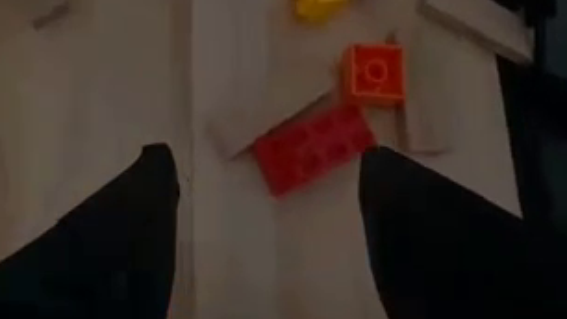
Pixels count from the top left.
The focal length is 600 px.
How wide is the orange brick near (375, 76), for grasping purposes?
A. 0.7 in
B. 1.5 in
B
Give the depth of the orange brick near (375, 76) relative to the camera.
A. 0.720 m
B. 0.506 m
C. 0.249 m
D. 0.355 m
D
